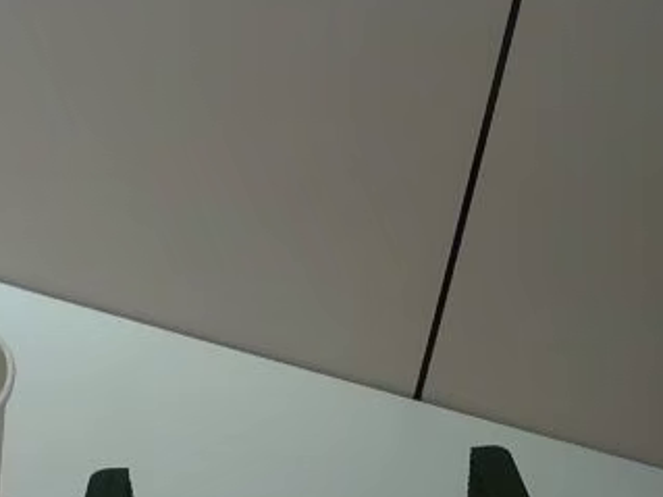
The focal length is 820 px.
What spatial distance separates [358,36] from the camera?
0.496 metres

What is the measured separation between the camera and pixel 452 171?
0.522 meters

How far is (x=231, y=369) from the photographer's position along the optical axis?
1.869 ft

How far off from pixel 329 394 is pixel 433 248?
12.4 cm

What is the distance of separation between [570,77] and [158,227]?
0.293 metres

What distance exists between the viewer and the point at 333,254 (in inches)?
22.17

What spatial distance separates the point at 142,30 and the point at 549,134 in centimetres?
26.4

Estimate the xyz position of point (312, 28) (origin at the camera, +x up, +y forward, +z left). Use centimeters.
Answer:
(13.5, 49.9, 1.2)

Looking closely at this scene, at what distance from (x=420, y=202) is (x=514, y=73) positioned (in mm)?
101

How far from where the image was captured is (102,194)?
578mm

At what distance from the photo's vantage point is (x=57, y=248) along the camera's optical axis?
0.607 meters

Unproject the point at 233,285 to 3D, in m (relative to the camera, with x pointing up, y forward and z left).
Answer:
(-0.027, 0.589, 0.071)

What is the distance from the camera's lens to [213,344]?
58.5 centimetres

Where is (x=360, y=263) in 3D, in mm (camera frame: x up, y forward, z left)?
(-10, 562, -19)

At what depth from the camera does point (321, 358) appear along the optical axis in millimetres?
601

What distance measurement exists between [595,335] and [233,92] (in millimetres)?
288

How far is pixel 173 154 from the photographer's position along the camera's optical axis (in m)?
0.554

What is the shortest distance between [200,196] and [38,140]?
0.124 m
